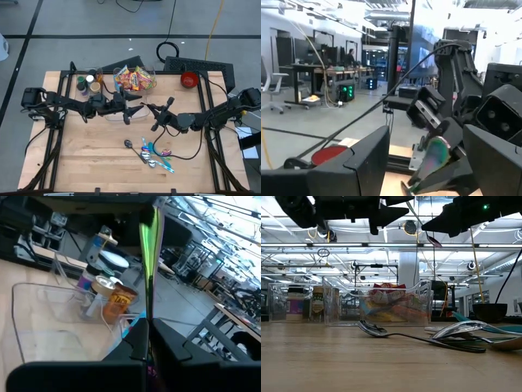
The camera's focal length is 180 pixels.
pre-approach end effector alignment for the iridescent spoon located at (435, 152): right 16 mm and down 53 mm
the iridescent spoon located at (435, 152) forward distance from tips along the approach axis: 49 mm
